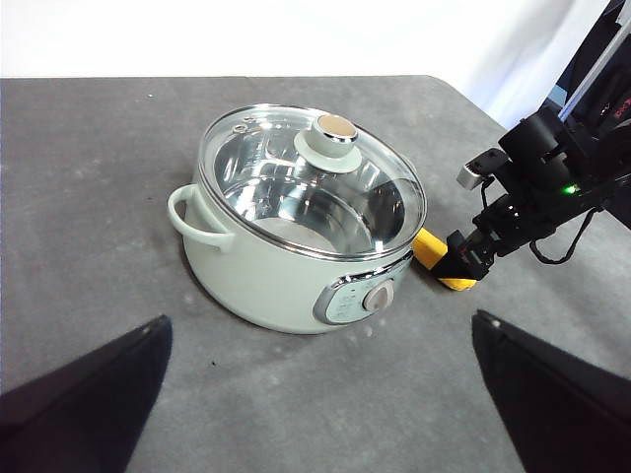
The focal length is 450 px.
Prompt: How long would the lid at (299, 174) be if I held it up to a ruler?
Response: 23.4cm

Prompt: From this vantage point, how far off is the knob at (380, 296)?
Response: 42.9cm

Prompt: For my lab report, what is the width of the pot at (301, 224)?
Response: 22.2cm

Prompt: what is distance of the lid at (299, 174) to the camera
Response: 53.0cm

